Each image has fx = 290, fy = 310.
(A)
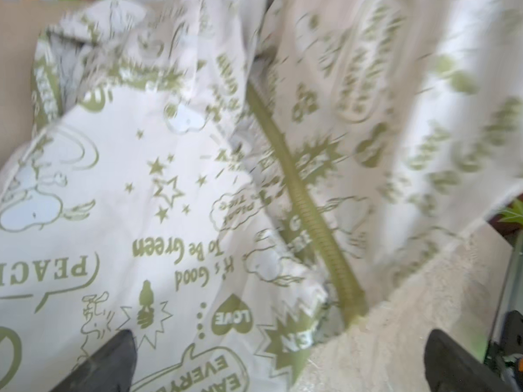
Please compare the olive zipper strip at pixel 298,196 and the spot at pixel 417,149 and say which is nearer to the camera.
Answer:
The spot at pixel 417,149
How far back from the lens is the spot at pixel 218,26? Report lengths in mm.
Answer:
286 mm
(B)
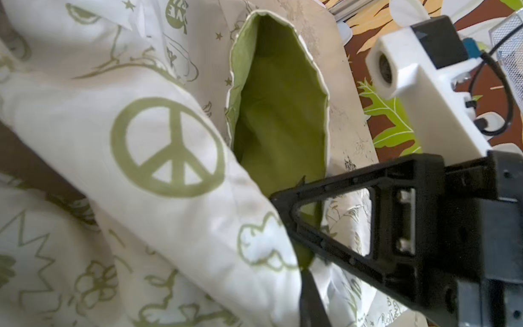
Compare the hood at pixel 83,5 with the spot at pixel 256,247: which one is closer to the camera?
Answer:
The spot at pixel 256,247
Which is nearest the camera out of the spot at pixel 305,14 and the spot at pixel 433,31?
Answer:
The spot at pixel 433,31
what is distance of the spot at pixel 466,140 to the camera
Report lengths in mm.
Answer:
129 mm
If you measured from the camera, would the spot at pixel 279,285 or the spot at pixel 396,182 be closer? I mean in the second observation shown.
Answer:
The spot at pixel 279,285
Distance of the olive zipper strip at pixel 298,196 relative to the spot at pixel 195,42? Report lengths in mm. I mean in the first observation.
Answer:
171 mm
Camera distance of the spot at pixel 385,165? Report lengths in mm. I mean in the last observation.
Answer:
137 mm
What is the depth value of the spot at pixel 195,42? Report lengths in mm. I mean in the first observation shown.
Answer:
273 mm
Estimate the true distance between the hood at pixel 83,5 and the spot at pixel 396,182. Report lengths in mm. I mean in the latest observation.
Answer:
162 mm
